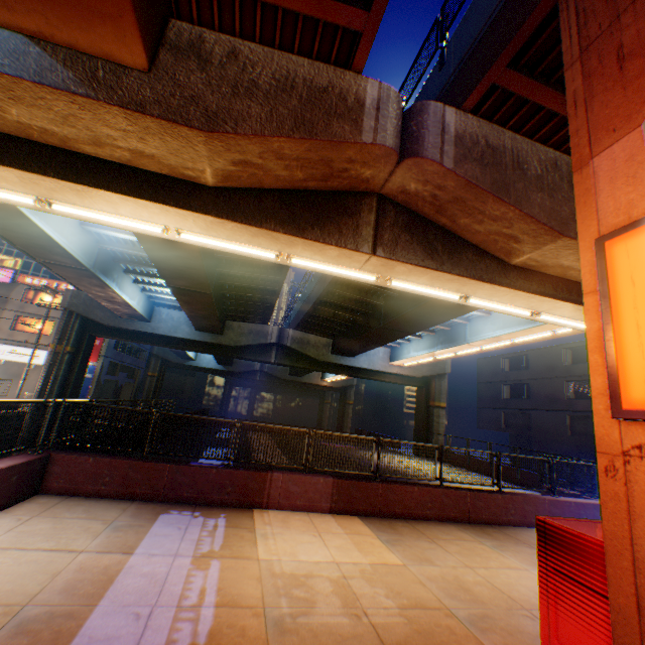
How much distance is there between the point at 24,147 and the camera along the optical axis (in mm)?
5789

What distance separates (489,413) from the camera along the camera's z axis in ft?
122

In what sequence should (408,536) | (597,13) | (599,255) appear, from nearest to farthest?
(599,255)
(597,13)
(408,536)

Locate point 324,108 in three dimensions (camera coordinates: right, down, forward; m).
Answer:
(0.03, -3.85, 5.80)

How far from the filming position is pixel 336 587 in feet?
17.9

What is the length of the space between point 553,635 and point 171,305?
26.7 m

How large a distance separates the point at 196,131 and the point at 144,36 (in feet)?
4.56

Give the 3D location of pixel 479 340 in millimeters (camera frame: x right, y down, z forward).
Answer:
(8709, 980, 17922)

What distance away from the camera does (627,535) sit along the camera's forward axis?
2.58m

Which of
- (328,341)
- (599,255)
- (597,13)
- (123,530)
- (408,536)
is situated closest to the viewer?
(599,255)

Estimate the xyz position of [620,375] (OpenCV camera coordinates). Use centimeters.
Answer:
(246, 44, 267)

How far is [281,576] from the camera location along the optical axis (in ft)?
18.1

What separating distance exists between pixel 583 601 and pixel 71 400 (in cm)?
1154

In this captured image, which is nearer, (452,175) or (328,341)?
(452,175)

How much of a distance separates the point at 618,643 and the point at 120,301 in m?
23.3

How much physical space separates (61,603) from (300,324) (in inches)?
856

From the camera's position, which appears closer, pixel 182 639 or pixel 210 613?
pixel 182 639

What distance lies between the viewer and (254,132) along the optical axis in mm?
5340

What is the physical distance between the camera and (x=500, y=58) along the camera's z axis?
567 centimetres

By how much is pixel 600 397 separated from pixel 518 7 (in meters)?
6.44

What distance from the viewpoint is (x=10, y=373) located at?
105 ft

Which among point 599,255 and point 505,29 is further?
point 505,29

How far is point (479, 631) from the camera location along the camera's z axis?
476 cm
